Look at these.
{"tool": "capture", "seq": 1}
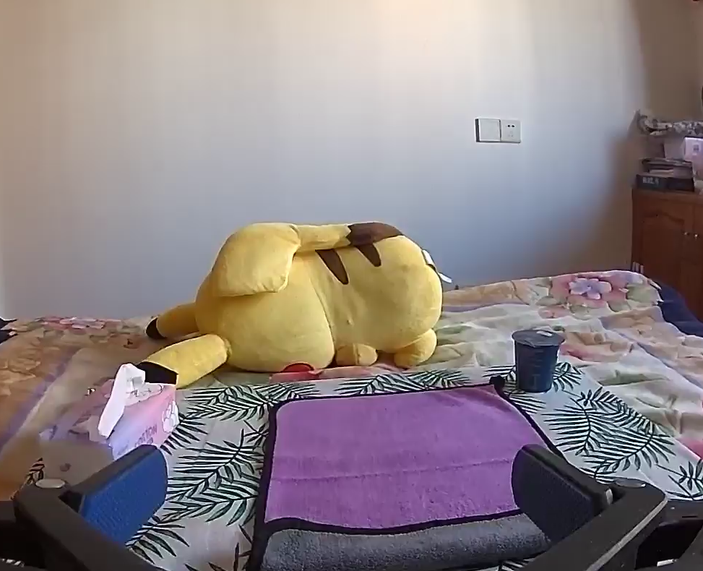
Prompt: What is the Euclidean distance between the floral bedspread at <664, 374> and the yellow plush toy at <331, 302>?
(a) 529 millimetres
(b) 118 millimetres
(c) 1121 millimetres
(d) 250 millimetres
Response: (a)

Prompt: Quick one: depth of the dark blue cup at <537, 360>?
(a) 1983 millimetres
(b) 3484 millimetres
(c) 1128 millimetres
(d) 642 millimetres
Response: (d)

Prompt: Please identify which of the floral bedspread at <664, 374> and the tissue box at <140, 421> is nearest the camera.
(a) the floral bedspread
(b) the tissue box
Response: (b)

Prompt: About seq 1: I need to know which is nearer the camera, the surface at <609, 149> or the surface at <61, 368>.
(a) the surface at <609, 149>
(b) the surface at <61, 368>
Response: (b)

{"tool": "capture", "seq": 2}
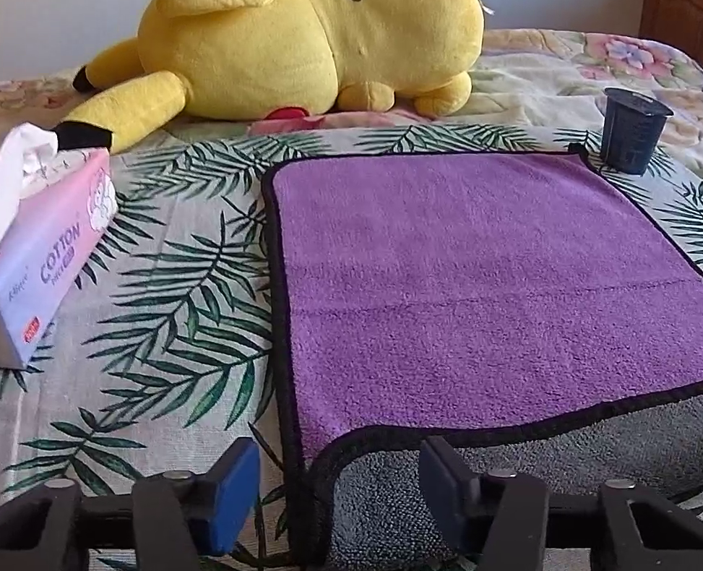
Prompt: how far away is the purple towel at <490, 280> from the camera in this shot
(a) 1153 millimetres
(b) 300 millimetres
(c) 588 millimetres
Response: (b)

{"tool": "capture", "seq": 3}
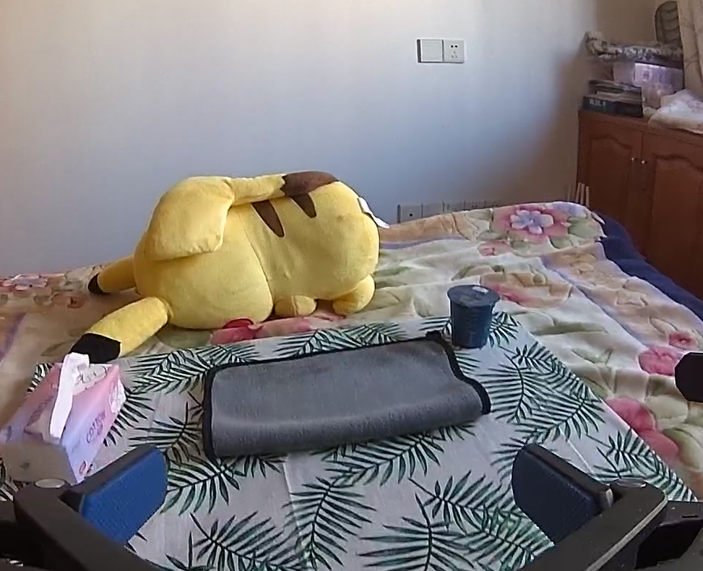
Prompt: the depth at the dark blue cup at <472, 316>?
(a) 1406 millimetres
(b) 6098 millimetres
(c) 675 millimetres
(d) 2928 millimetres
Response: (c)

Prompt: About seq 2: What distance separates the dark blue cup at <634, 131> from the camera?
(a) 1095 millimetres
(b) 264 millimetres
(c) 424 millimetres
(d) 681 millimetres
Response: (c)

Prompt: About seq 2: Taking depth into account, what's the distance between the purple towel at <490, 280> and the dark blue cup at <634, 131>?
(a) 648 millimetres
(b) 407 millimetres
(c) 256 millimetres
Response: (c)

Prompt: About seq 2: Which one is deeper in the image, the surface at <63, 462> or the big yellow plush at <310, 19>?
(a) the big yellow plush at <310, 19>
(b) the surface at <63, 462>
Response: (a)

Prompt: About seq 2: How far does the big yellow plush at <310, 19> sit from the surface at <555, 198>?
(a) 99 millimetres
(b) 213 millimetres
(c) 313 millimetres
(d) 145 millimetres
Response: (c)

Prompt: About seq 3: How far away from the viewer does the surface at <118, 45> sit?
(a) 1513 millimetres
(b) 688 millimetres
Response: (a)

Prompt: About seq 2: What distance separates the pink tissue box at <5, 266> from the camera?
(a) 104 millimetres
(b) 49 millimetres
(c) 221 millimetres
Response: (c)

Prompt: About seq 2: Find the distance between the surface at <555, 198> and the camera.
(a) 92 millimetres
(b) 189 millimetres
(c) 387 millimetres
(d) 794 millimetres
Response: (c)

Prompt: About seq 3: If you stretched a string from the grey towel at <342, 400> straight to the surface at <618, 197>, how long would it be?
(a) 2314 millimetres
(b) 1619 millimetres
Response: (b)

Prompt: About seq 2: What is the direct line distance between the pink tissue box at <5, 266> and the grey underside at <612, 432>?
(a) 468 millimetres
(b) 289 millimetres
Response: (b)

